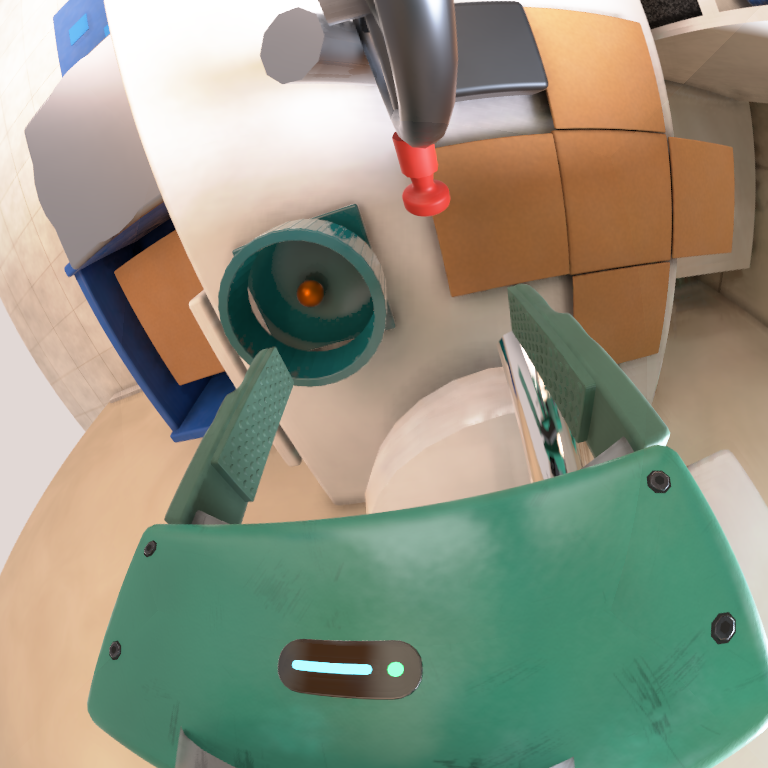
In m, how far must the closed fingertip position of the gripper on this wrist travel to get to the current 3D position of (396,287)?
0.226

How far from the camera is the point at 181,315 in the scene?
0.637 metres

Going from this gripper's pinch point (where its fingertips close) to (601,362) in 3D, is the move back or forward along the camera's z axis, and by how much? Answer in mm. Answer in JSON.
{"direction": "back", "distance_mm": 68}

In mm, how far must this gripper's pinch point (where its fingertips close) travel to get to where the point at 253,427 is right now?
69

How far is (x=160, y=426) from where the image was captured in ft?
3.517

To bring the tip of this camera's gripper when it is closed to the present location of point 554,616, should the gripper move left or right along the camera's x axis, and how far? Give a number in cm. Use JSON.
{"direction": "right", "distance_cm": 1.6}

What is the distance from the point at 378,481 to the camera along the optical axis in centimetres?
34.8

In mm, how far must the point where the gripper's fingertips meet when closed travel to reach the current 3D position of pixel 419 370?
277

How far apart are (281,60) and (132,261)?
2.126ft

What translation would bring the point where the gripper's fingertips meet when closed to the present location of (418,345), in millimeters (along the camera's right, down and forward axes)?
(38, -26, 252)

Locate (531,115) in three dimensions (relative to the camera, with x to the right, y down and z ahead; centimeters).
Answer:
(14.6, -26.6, 23.4)

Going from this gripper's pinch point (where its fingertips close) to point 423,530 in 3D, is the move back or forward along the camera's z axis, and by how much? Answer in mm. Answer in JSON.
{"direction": "back", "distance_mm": 100}

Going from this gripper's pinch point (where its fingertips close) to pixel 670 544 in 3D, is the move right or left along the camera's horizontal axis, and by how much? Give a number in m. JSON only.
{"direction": "right", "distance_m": 0.034}

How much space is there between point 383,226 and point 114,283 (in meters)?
0.721

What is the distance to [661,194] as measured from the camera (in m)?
0.245

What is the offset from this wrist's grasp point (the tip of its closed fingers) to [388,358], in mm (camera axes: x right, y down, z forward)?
(2, -11, 264)

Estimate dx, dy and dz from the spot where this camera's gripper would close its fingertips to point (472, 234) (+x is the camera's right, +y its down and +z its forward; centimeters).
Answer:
(8.3, -12.6, 15.3)

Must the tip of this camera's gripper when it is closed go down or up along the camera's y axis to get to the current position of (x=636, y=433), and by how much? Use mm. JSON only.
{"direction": "down", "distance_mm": 31}

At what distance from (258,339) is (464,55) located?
343 millimetres

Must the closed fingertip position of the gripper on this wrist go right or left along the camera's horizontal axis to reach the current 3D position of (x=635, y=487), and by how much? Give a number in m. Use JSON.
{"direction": "right", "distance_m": 0.033}
